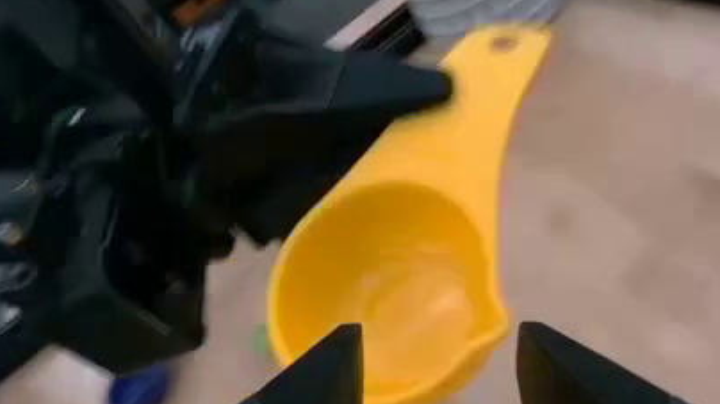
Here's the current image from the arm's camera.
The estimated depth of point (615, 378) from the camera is 3.0 inches.
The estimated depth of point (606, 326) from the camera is 10.9 inches.
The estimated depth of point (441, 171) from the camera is 6.4 inches.
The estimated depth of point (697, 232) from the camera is 11.2 inches.
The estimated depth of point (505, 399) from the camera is 11.0 inches.
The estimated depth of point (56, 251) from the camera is 6.6 inches.
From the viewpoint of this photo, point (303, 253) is 6.5 inches away.
